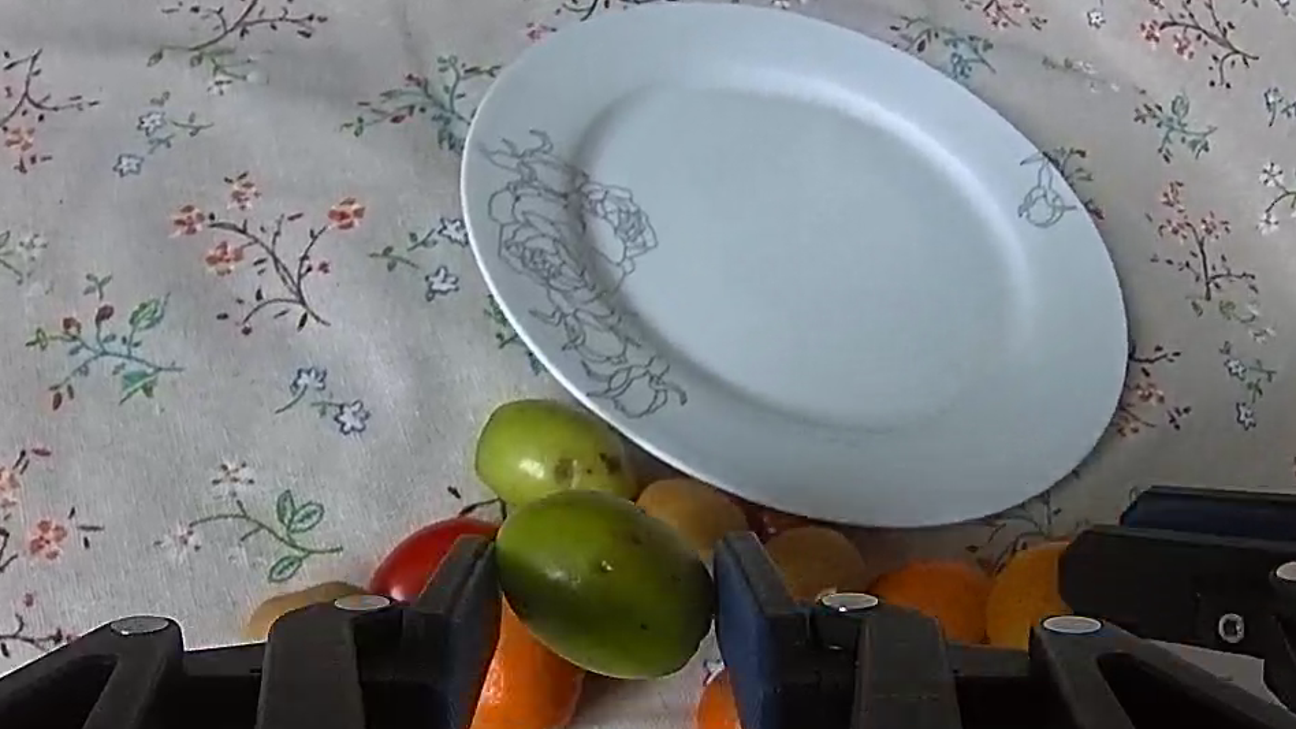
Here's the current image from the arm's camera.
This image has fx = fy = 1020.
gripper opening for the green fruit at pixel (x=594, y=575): 1.3 in
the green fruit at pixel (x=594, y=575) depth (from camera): 5.6 in
